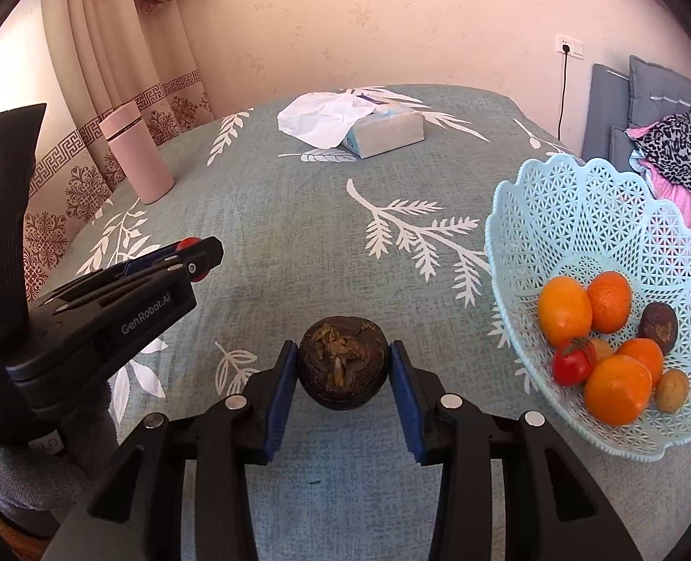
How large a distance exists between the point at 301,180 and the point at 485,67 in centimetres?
104.3

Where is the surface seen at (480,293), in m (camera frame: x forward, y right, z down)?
(0.172, 0.089, 0.009)

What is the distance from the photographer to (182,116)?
81.4 centimetres

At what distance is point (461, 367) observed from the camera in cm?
14.5

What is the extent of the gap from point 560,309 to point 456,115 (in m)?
0.355

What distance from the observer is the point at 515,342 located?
4.08 inches

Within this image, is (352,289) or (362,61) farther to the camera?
(362,61)

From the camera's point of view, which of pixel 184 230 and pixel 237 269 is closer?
pixel 237 269

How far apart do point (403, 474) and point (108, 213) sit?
53.9 cm

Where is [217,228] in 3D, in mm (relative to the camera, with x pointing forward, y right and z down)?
(264, -130, -53)

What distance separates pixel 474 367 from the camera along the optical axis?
143 millimetres

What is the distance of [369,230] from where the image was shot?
22.4cm

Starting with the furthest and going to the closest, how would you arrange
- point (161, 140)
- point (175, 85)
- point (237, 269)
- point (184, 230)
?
point (175, 85), point (161, 140), point (184, 230), point (237, 269)

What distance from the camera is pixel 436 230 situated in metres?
0.213

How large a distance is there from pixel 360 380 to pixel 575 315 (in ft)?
0.393

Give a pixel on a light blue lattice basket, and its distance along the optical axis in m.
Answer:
[574, 206], 0.166 m

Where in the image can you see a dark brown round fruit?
(342, 368)

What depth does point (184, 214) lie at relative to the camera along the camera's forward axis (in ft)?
0.959

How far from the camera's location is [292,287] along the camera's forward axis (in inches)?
7.91
